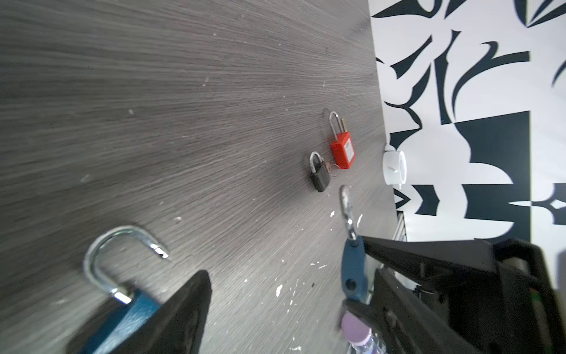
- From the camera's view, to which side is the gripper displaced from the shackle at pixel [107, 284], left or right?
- right
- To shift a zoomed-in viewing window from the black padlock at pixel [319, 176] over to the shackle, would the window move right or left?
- left
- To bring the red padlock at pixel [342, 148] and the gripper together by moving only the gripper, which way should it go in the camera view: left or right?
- right
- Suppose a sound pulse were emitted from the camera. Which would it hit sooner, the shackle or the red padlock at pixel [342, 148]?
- the shackle
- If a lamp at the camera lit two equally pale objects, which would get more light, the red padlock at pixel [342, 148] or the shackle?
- the shackle
